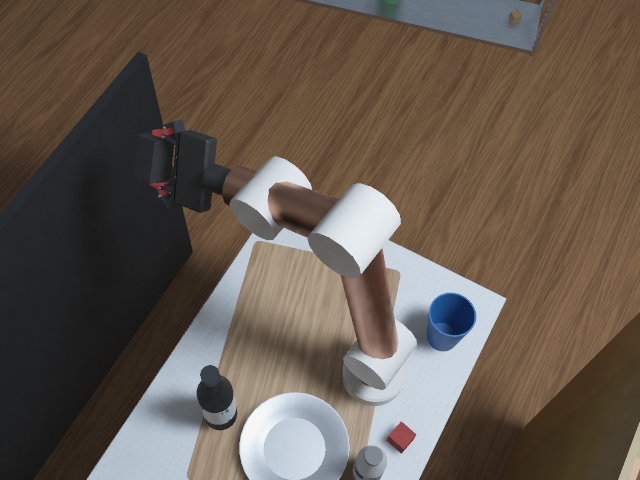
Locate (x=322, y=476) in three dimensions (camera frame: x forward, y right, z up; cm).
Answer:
(143.4, 0.4, -41.3)

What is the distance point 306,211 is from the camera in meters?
1.15

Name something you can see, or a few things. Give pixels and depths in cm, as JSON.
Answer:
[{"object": "bottle", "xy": [370, 463], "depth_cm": 133.0}, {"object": "plate", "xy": [294, 440], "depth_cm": 146.7}]

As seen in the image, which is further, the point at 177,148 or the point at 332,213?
the point at 177,148

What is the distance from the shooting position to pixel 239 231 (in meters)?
2.37

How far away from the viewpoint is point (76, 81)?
2.59 metres

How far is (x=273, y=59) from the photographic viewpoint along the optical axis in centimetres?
266.1

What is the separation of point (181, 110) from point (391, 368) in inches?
56.94

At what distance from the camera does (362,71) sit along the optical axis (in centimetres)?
265.1

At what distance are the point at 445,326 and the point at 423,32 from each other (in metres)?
1.44

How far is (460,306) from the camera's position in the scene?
4.960 feet

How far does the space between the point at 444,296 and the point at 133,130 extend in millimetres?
709

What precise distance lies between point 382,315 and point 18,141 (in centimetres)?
164.4

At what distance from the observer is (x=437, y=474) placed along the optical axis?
2.07m

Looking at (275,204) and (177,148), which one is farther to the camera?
(177,148)

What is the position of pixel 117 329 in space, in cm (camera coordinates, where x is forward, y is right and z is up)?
(208.5, -51.4, -22.7)

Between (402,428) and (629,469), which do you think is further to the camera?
(402,428)

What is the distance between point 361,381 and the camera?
1.49 m
